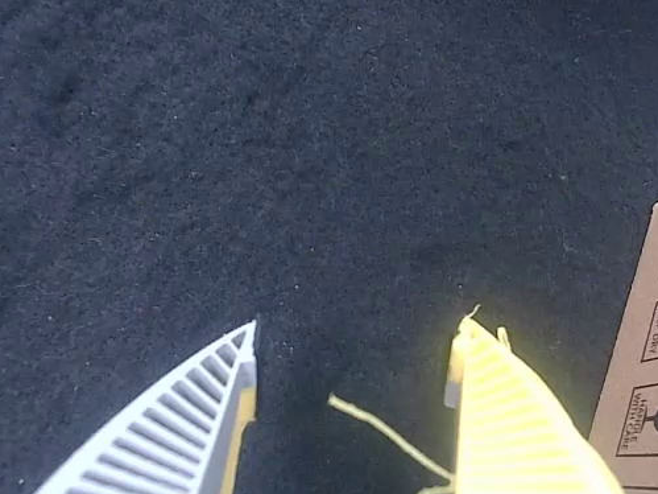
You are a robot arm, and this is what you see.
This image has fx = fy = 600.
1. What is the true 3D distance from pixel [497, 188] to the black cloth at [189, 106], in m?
Straight line: 0.110 m.
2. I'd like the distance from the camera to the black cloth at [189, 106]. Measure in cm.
That's 19.4 cm.
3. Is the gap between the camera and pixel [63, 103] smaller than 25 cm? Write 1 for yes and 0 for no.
1
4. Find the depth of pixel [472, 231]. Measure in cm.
Pixel [472, 231] sits about 20.6 cm away.
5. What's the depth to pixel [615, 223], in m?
Roughly 0.222 m from the viewpoint.
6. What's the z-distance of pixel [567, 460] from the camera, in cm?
I'd estimate 9.1 cm.
